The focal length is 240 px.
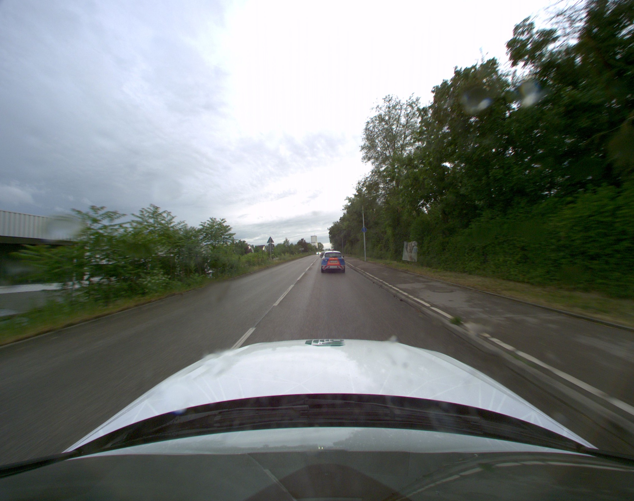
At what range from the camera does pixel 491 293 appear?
22.6ft

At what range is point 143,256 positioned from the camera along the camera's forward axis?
355 inches

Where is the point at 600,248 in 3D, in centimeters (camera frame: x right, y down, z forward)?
(665, -1, 566)

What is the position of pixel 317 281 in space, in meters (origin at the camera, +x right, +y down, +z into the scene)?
(-0.19, 1.62, 12.03)

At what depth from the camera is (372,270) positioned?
16495 mm

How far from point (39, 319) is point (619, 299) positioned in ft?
40.1

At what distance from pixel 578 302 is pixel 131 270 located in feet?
38.8

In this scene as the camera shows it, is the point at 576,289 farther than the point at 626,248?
Yes

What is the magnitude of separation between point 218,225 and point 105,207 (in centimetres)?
635

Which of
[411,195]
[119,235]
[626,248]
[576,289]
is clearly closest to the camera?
[626,248]

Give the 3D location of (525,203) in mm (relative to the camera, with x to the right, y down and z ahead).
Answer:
(7104, -1581, 8264)

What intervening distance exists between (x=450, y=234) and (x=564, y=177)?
6.89m

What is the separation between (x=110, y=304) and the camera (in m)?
6.14

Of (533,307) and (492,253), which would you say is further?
(492,253)

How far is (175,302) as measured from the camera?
7.57 m

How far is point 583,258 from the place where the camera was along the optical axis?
609 cm

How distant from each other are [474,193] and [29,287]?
1006 inches

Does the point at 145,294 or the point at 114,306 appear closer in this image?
the point at 114,306

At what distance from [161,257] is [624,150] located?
13611mm

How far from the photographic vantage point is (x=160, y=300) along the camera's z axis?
7.64 m

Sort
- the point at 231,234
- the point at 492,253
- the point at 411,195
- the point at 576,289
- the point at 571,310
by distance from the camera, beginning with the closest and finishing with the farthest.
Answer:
1. the point at 571,310
2. the point at 576,289
3. the point at 492,253
4. the point at 231,234
5. the point at 411,195

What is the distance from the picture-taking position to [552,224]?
6905 mm

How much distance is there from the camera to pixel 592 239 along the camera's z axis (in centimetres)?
578
